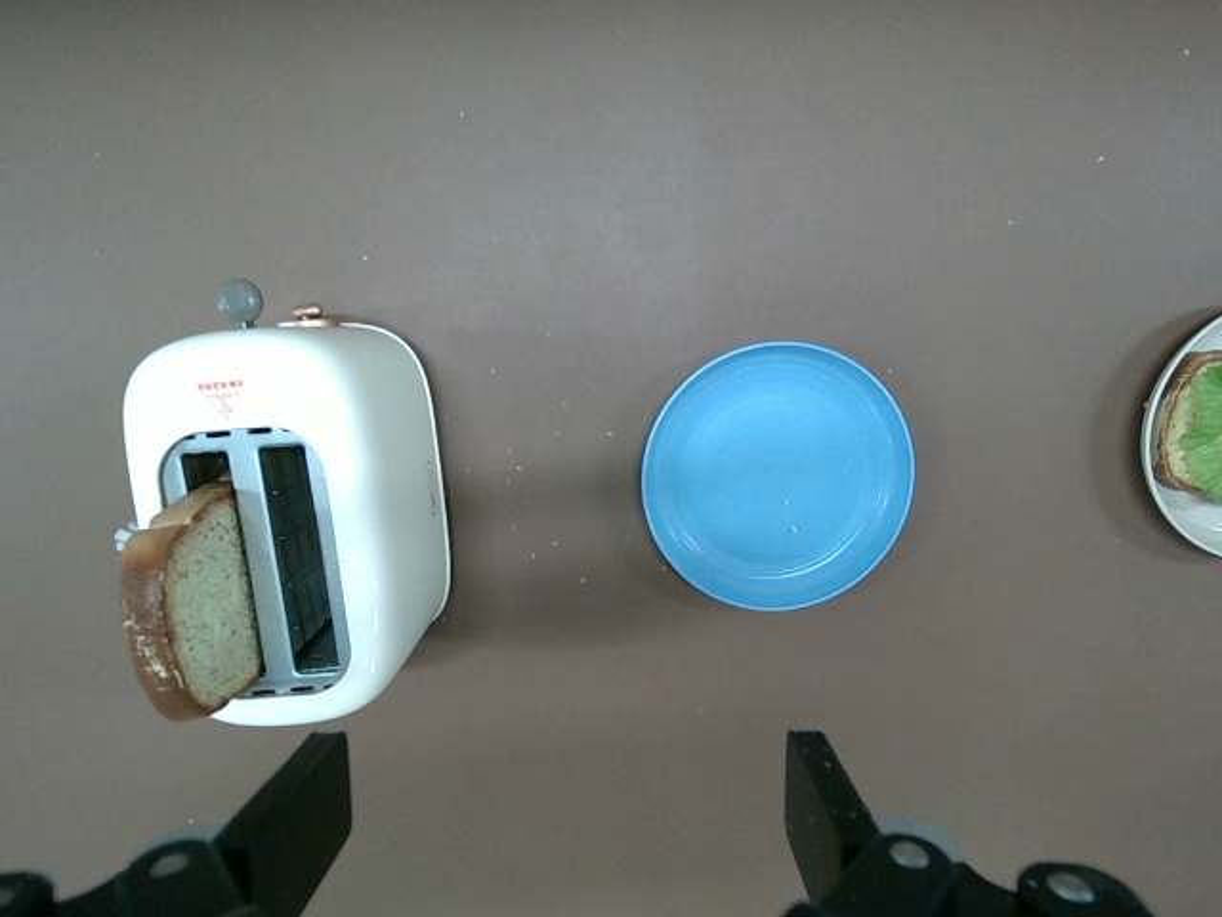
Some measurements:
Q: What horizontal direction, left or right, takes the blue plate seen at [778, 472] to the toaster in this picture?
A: left
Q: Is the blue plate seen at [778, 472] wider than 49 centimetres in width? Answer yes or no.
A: no
